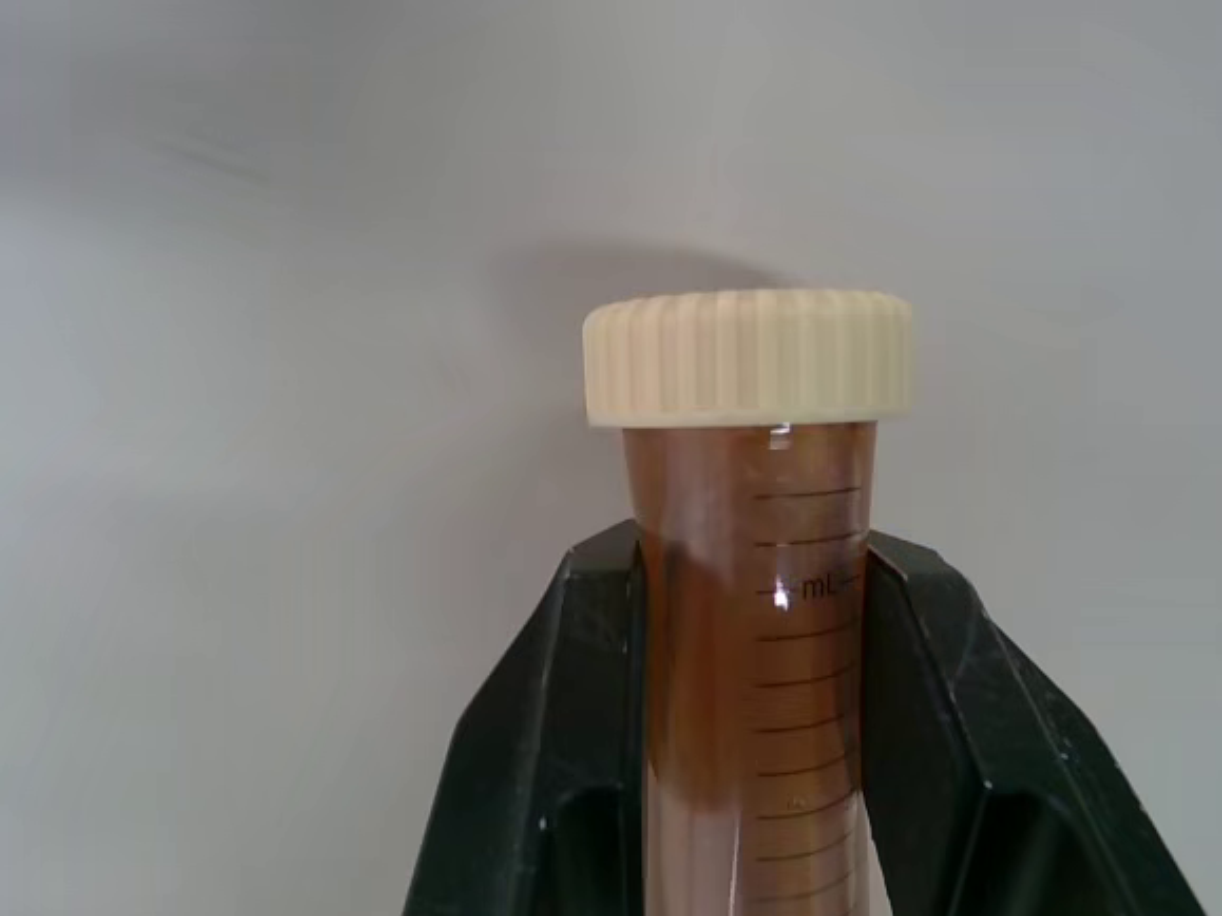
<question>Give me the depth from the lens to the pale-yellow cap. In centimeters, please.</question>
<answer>7.9 cm</answer>
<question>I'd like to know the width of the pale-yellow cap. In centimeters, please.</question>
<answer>1.3 cm</answer>
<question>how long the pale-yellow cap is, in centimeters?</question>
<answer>3.5 cm</answer>
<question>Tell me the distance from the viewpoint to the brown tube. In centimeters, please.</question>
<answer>8.4 cm</answer>
